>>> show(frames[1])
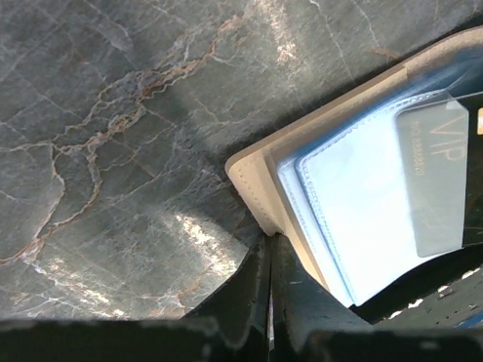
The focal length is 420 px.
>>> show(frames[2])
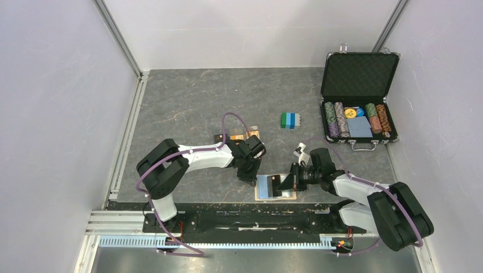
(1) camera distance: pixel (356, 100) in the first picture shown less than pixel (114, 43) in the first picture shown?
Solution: no
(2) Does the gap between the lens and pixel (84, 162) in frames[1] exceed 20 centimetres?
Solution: no
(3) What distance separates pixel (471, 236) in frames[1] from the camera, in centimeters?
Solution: approx. 15.9 centimetres
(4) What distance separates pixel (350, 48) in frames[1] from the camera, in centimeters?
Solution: approx. 11.1 centimetres
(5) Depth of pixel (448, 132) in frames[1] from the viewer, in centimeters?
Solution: approx. 12.4 centimetres
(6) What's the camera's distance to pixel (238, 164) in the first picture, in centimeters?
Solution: approx. 12.2 centimetres
